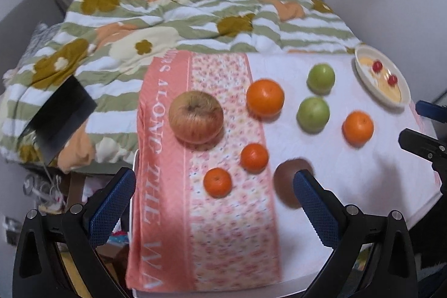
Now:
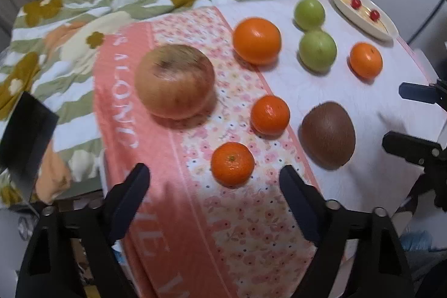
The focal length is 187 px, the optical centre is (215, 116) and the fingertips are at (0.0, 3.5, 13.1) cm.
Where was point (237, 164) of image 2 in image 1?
[219, 183]
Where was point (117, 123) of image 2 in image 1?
[150, 133]
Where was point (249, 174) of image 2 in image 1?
[227, 192]
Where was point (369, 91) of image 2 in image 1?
[352, 154]
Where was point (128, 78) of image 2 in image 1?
[165, 102]
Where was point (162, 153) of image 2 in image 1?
[175, 161]
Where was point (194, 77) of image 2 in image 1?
[206, 122]
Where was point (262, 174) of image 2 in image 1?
[237, 195]
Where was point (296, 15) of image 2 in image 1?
[309, 77]
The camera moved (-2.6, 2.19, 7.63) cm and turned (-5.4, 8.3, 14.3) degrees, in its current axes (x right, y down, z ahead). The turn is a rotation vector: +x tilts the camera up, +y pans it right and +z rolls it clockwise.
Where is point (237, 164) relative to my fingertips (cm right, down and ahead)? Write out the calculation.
Match in image 1: (219, 183)
Lens distortion: small
Without the rotation = (219, 183) rotated by (5.4, -8.3, -14.3) degrees = (206, 164)
Disparity in x = 206 - 237 = -31 px
Pixels from centre = 206 - 215 = -9 px
Depth = (focal length * move right - pixels from centre * move ahead) / disparity = (187 * (-2.6) - (-9) * 7.63) / (-31) = (-486.2 - (-68.67)) / (-31) = -417.53 / (-31) = 13.5 cm
Right of the camera = (x - centre x) * depth / focal length = (237 - 215) * 13.5 / 187 = 1.6 cm
Down from the camera = (y - centre y) * depth / focal length = (164 - 116) * 13.5 / 187 = 3.5 cm
Offset = (right, down, depth) - fingertips = (1.6, 3.5, 13.5) - (0.0, 3.5, 13.1) = (1.6, 0.0, 0.4) cm
Between the fingers? yes
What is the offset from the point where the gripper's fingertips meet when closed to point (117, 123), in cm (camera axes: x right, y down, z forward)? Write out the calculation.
Match in image 1: (150, 133)
Lens distortion: too large to triangulate
Depth ~ 17.2 cm
Right of the camera ~ -9.9 cm
Down from the camera ~ 0.8 cm
Offset = (right, down, depth) - fingertips = (-9.9, 0.8, 17.2) - (0.0, 3.5, 13.1) = (-9.9, -2.7, 4.1) cm
Between the fingers? no
